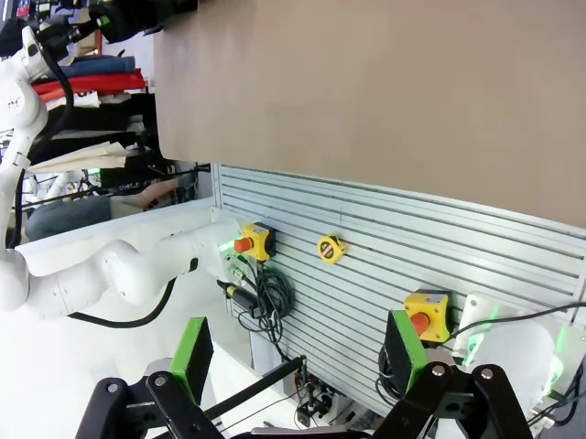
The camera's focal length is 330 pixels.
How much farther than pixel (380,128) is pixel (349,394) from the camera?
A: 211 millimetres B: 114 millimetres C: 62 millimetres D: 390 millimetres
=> D: 390 millimetres
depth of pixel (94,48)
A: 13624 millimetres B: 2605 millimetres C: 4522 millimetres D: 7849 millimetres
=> C: 4522 millimetres
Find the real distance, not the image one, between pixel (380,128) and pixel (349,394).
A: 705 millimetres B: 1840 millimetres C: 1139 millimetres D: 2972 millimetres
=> A: 705 millimetres
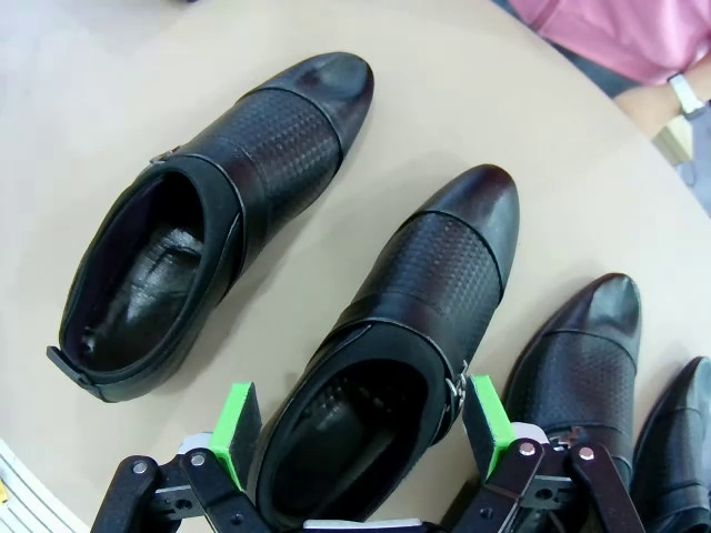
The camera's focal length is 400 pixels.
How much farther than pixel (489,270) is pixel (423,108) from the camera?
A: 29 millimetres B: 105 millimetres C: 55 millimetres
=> C: 55 millimetres
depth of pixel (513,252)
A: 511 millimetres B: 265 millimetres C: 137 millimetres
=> B: 265 millimetres
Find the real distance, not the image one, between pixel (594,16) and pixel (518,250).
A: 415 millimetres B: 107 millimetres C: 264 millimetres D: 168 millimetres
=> C: 264 millimetres
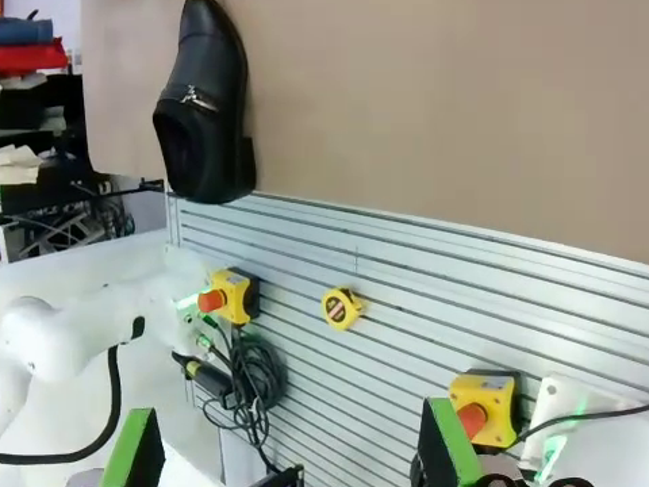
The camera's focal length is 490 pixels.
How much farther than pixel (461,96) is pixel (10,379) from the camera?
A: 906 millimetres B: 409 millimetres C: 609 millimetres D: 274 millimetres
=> D: 274 millimetres
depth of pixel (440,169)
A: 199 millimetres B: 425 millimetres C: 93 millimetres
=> B: 425 millimetres
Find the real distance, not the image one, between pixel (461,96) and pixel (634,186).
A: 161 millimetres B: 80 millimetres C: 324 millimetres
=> A: 161 millimetres
